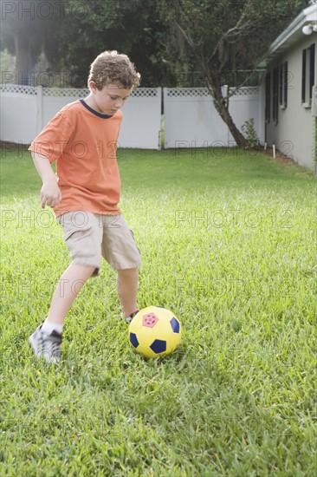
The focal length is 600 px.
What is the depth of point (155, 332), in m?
3.03
